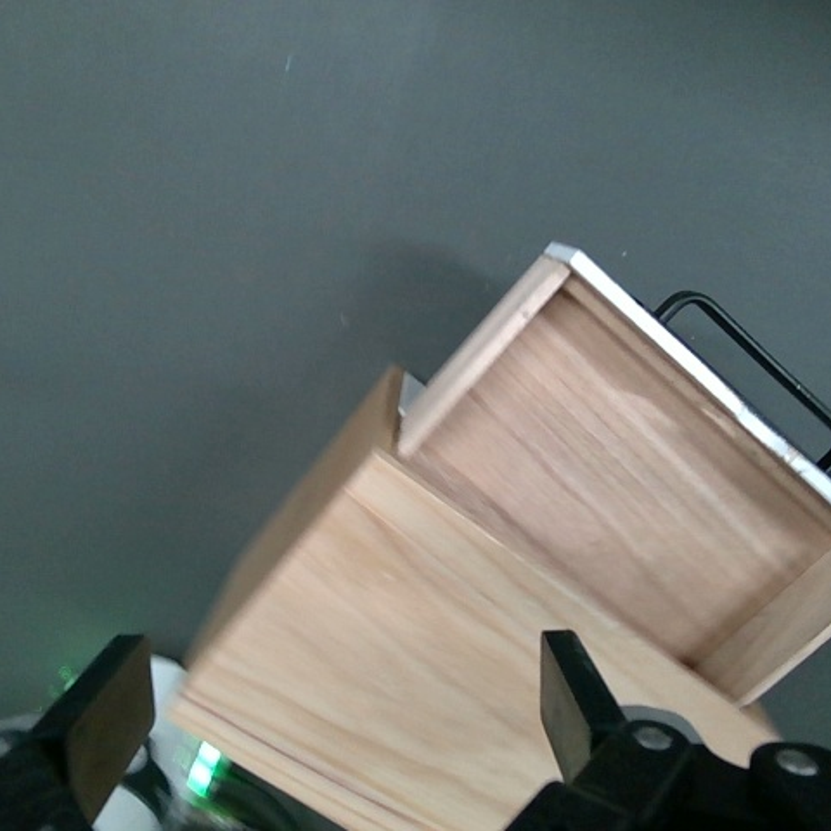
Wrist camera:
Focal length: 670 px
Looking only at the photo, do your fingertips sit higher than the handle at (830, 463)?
No
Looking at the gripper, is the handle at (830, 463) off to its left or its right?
Right
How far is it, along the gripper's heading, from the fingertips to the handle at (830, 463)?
Approximately 28.4 centimeters
